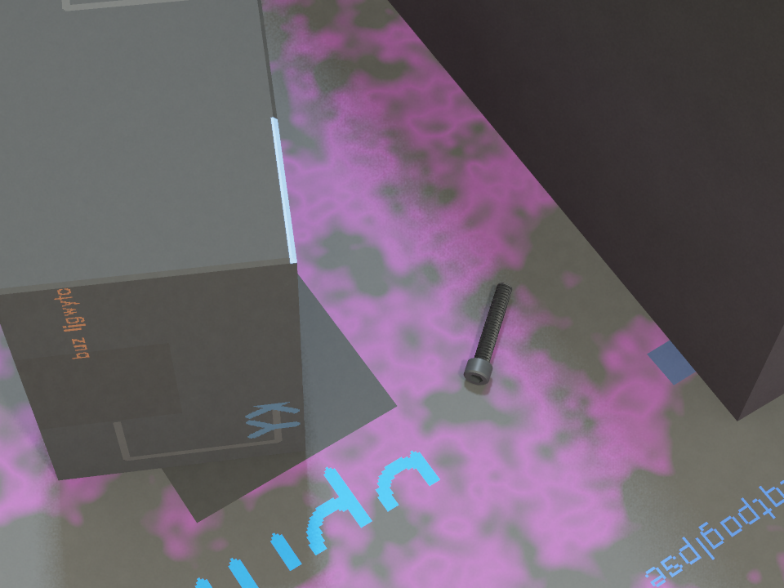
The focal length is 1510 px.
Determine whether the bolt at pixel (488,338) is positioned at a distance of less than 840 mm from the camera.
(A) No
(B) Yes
(B)
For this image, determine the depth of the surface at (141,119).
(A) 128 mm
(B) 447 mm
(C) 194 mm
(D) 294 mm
(D)
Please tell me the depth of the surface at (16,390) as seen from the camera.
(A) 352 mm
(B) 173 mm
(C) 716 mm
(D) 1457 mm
(A)
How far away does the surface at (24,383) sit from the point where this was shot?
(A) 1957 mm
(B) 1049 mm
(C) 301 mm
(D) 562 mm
(C)
